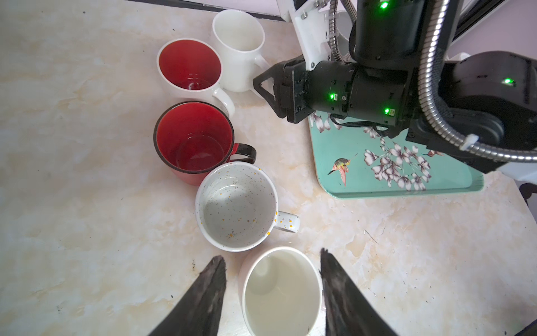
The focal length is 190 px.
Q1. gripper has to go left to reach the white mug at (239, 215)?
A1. yes

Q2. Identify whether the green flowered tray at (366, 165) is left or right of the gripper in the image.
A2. right

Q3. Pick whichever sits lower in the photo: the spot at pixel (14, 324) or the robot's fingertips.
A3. the spot at pixel (14, 324)

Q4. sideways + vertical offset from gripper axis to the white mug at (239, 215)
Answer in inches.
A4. left: 1.9 inches / down: 4.4 inches

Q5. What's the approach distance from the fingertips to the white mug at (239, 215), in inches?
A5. approximately 6.3 inches

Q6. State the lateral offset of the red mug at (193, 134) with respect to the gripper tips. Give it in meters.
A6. left: 0.120 meters

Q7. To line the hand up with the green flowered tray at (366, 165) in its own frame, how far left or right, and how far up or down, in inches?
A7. right: 7.6 inches / down: 3.6 inches

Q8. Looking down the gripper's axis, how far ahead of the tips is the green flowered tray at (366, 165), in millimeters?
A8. approximately 275 millimeters

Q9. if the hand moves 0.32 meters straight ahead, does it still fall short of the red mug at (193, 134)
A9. no

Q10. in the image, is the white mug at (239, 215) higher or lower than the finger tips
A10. higher

